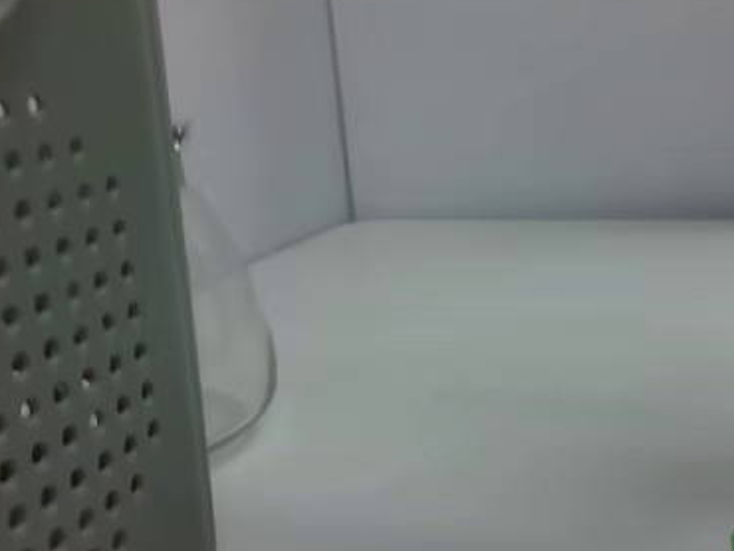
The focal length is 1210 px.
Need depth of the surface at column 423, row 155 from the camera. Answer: 32.7 inches
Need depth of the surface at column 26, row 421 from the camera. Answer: 10.0 inches
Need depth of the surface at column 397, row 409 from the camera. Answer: 18.6 inches
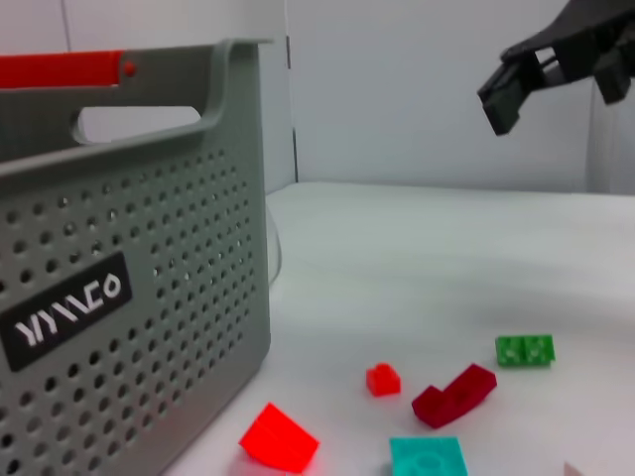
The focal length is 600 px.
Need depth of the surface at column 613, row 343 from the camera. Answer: 15.1 inches
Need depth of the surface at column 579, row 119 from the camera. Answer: 29.2 inches
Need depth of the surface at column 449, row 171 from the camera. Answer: 32.2 inches
